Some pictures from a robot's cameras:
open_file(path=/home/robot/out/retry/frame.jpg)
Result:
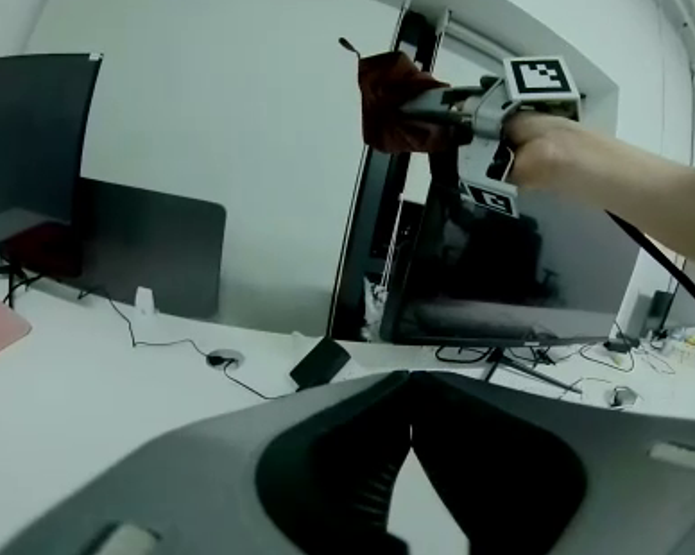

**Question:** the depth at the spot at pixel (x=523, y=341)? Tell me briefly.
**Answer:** 47.7 cm.

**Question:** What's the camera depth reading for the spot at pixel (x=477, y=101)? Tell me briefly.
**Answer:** Maybe 21.1 cm.

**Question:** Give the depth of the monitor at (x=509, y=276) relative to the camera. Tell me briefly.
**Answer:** 42.1 cm.

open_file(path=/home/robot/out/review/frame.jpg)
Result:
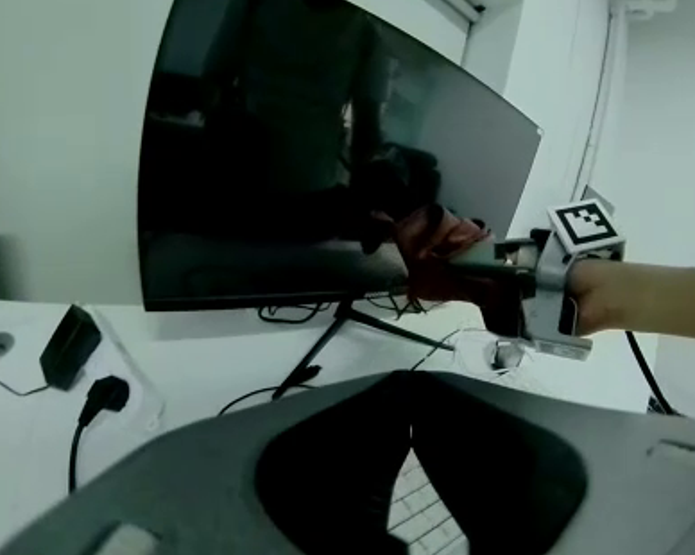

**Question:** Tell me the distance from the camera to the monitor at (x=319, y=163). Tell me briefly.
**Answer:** Approximately 29.0 cm.

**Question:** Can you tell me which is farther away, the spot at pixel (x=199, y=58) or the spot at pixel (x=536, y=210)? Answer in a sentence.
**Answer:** I'd go with the spot at pixel (x=536, y=210).

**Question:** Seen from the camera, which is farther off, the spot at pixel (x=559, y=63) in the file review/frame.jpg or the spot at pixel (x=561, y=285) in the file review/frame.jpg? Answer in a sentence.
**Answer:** The spot at pixel (x=559, y=63) in the file review/frame.jpg, it's more distant.

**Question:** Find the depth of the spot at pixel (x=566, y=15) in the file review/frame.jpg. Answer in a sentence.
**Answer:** Its depth is about 60.4 cm.

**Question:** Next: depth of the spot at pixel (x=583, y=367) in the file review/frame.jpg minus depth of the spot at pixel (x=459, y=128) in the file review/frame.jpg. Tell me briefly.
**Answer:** Around 11.9 cm deeper.

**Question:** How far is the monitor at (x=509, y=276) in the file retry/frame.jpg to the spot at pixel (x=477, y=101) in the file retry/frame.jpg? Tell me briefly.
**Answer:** About 31.9 cm, straight-line.

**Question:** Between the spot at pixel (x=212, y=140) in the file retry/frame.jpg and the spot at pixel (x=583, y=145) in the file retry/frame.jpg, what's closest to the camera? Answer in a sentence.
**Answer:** The spot at pixel (x=583, y=145) in the file retry/frame.jpg is the nearer one.

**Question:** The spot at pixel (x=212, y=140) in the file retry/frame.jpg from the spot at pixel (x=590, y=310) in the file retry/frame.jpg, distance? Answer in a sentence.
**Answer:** That's roughly 103.2 cm.

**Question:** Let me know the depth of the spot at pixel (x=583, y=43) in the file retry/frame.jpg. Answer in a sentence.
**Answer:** I'd estimate 49.4 cm.

